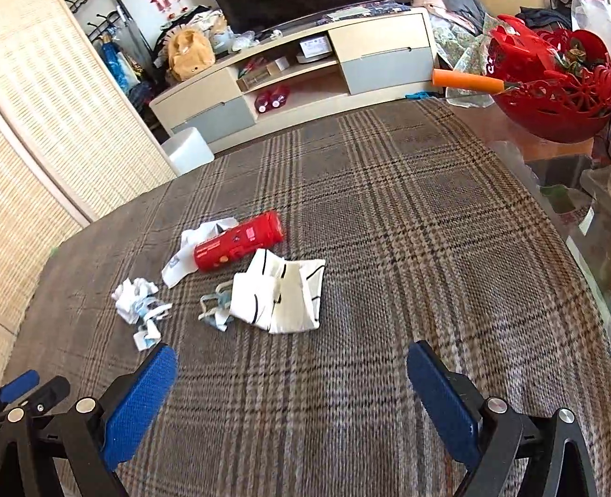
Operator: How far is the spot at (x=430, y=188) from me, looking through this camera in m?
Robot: Roughly 0.261 meters
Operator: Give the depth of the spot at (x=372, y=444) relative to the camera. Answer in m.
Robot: Roughly 0.140 meters
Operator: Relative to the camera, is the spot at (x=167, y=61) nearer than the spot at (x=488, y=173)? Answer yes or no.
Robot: No
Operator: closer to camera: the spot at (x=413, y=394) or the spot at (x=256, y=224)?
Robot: The spot at (x=413, y=394)
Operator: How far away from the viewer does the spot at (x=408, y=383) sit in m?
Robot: Roughly 0.158 meters
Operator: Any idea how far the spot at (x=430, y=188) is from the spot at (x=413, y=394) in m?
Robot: Roughly 0.192 meters
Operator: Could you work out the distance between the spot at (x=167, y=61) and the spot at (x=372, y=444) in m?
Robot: Roughly 1.805 meters
